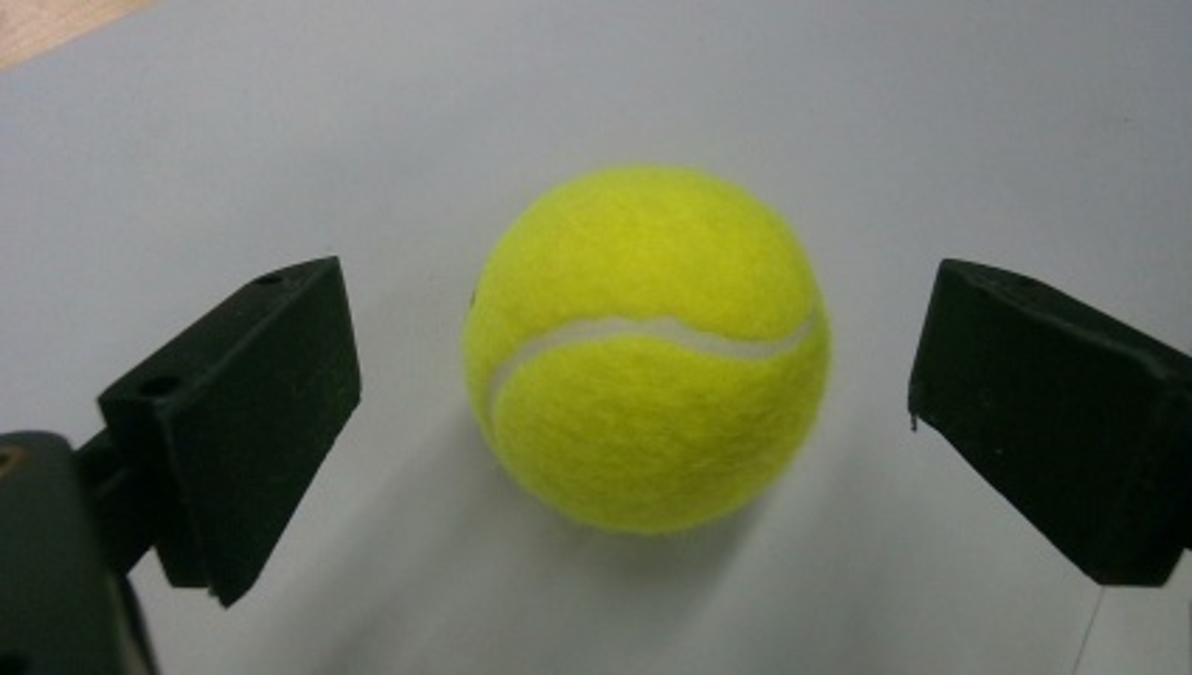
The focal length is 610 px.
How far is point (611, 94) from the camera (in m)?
0.192
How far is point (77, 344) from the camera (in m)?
0.136
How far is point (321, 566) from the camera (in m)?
0.122
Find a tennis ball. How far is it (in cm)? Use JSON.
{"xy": [648, 324], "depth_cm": 8.3}
